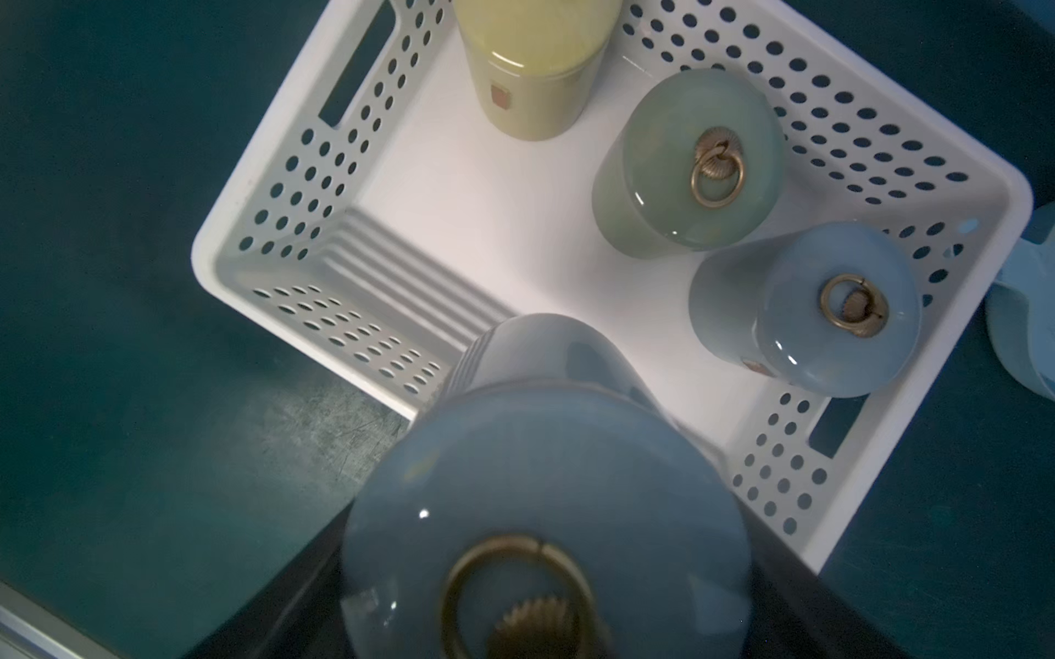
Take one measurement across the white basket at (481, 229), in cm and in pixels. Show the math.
Actual span ≈ 34.1 cm
Opposite edges: (307, 41), (920, 401)
Span in pixels = √((920 − 307)² + (401 − 41)²) = 711 px
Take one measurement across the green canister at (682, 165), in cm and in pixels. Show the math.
Actual span ≈ 7.8 cm
Opposite edges: (624, 129), (765, 217)
Span in pixels = √((765 − 624)² + (217 − 129)²) = 166 px
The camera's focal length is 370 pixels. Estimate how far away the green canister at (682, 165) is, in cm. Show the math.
Depth = focal length × actual span / span in pixels = 370 × 7.8 / 166 = 17.4 cm
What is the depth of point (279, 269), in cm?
21.0
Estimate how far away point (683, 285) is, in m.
0.26
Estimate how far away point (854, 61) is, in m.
0.18
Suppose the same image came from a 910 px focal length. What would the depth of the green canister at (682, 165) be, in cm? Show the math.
Depth = focal length × actual span / span in pixels = 910 × 7.8 / 166 = 42.8 cm
